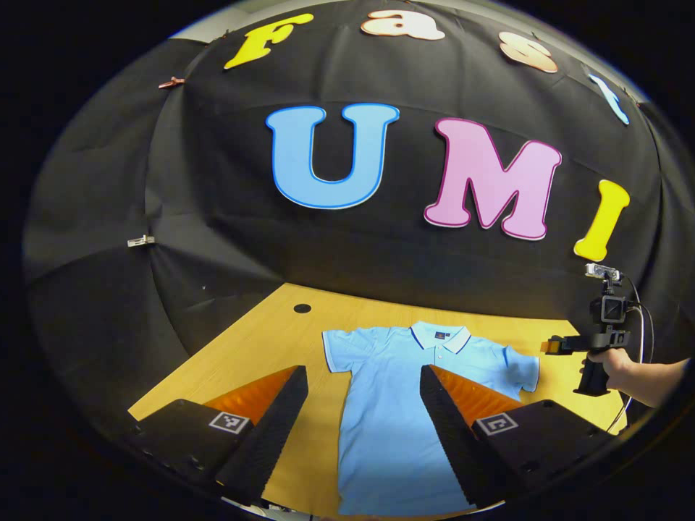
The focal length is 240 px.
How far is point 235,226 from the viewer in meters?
0.63

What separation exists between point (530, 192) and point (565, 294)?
406 mm

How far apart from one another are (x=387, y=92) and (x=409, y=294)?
0.60m

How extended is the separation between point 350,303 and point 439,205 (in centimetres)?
40.1

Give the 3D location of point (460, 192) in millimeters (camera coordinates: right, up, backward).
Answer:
(238, 169, -440)

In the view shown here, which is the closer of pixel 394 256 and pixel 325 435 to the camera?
pixel 325 435

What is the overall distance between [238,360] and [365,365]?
27.4 cm

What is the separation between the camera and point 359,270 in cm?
64.2

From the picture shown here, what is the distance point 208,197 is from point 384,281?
1.949 ft

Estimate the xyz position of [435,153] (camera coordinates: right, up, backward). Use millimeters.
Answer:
(176, 254, -414)

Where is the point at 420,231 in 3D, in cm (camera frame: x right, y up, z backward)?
(16.8, 7.6, -51.9)

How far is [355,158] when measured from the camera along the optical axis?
17.99 inches

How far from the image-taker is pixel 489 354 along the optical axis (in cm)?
43.4

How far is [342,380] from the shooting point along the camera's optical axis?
40.1 cm

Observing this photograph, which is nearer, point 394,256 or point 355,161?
point 355,161

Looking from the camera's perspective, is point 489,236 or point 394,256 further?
point 394,256

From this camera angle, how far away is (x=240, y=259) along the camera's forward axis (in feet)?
2.26

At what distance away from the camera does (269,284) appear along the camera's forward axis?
0.76 meters

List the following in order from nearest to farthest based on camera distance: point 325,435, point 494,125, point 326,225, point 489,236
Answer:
1. point 325,435
2. point 494,125
3. point 489,236
4. point 326,225

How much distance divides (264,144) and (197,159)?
259mm

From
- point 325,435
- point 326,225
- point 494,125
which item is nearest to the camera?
point 325,435

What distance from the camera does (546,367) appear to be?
35.3 cm

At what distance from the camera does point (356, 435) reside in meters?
0.27
